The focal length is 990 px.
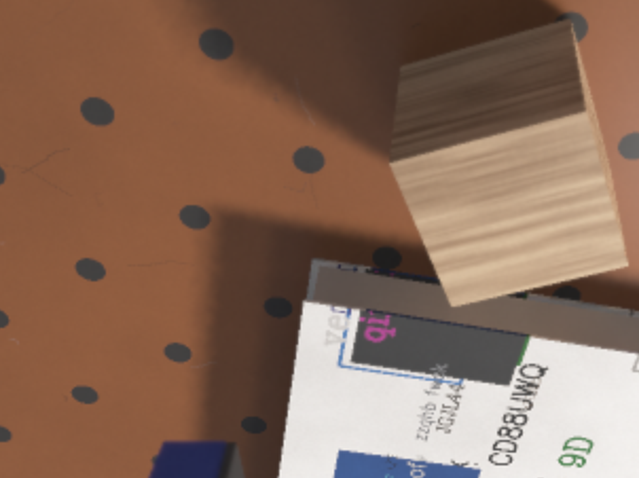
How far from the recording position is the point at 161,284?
27.5cm

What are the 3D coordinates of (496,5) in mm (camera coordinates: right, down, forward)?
(38, -51, 213)

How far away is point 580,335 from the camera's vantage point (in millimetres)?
253

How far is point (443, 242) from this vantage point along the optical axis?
20.5cm

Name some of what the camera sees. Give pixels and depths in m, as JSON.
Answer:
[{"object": "cube", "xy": [506, 166], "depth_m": 0.192}]

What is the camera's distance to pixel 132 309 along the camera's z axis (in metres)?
0.28

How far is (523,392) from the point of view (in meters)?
0.26

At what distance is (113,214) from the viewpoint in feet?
0.86

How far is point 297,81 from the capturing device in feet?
0.76

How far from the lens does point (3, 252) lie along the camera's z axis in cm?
27.5
